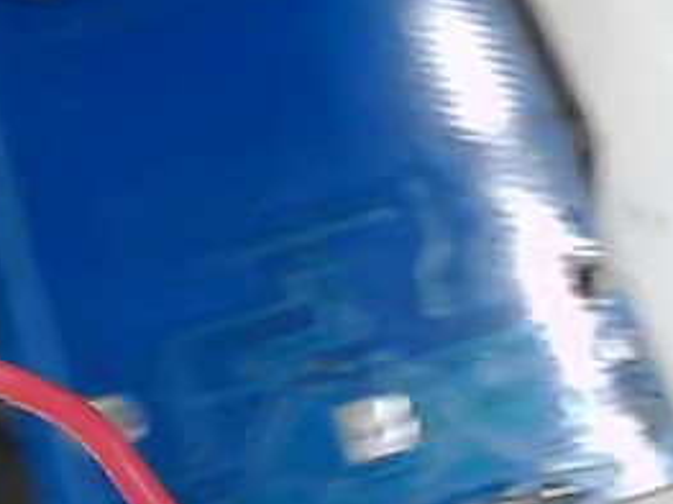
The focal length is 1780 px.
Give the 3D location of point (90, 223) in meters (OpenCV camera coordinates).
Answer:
(-0.034, -0.004, 0.243)

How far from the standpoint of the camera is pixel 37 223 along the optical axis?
0.244 metres

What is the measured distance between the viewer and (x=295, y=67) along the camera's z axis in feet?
0.819

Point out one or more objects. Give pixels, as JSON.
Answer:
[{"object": "red wire", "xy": [88, 423]}, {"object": "blue circuit board", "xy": [282, 218]}]

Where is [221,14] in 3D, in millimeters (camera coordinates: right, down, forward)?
(-17, -35, 256)

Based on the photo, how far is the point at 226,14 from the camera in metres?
0.256

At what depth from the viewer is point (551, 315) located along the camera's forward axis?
229 mm

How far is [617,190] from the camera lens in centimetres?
31.8

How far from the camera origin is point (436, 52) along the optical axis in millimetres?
249

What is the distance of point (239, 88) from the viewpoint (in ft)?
0.819

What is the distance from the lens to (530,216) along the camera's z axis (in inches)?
9.28
